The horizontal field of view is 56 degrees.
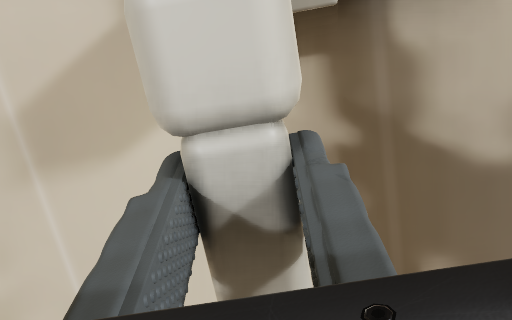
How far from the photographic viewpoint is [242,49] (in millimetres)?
136

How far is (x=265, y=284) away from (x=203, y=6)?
94 mm

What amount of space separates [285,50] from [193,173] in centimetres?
4.8

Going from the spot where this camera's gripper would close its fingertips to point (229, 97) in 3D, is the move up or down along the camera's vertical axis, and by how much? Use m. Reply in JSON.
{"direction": "up", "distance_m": 0.022}

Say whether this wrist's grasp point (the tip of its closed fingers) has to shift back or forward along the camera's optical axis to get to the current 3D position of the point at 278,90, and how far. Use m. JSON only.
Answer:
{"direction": "back", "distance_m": 0.044}

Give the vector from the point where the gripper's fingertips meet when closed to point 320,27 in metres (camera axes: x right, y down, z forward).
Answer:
(0.046, -0.090, 0.129)

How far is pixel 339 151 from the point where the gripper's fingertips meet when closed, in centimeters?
17.3

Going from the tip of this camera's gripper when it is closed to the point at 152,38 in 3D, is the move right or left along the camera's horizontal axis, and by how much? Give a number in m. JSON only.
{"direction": "left", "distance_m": 0.025}

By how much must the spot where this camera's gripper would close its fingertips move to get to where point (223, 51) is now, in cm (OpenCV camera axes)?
(-0.5, -3.5, -5.0)

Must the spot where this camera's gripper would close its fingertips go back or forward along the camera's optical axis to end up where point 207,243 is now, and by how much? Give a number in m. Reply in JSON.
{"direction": "back", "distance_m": 0.022}

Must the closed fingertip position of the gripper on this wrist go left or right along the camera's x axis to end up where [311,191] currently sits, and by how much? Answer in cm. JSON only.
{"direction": "right", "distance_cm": 1.9}

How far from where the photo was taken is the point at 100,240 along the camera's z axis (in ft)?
1.221

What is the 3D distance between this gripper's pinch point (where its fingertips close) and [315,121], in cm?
16.2

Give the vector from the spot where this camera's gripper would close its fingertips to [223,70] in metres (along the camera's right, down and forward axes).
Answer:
(-0.005, -0.030, -0.048)

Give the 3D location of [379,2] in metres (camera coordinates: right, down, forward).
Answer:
(0.079, -0.101, 0.309)

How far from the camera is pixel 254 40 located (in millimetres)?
135

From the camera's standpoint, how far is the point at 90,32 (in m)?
0.315

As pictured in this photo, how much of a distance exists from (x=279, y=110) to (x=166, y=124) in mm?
35

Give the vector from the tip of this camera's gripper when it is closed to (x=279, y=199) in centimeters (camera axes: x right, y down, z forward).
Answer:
(1.1, 0.9, -3.0)

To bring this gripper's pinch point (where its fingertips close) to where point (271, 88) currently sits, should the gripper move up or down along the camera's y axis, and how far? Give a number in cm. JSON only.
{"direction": "up", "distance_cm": 2.5}
